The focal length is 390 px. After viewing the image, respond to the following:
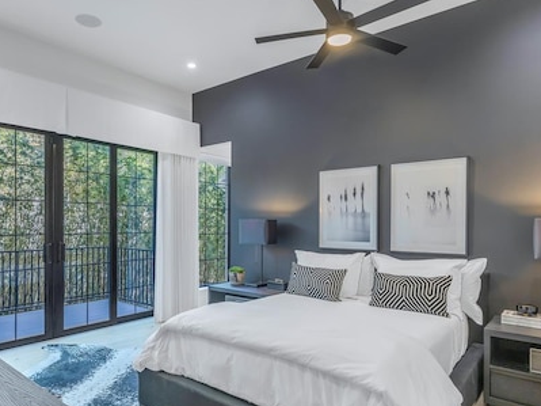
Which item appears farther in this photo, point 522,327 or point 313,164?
point 313,164

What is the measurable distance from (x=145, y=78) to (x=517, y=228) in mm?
4261

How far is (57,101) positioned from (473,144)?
13.0 ft

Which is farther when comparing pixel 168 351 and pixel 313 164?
pixel 313 164

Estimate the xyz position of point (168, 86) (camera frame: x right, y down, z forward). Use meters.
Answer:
(-1.37, -1.53, 5.23)

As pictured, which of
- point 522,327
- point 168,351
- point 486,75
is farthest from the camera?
point 486,75

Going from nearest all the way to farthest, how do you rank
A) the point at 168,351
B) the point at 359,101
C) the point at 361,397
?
1. the point at 361,397
2. the point at 168,351
3. the point at 359,101

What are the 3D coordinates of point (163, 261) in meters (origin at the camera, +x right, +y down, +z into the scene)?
(-1.40, 0.76, 4.92)

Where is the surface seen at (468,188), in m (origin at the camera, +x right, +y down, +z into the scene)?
(1.68, -0.11, 3.55)

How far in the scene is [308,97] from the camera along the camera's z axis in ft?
15.0

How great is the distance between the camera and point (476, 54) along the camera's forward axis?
3605 millimetres

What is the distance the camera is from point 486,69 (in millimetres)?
3563

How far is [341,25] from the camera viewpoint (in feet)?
9.54

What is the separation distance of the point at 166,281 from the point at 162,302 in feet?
0.88

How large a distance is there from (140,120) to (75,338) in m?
2.63

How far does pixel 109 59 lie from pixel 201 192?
6.99 feet

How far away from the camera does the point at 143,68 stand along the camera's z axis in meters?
4.64

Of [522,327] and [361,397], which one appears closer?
[361,397]

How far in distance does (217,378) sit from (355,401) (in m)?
0.82

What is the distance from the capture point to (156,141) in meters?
4.88

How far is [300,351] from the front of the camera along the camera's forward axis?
6.33 ft

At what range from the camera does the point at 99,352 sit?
3559 millimetres

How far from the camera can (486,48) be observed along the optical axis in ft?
11.7
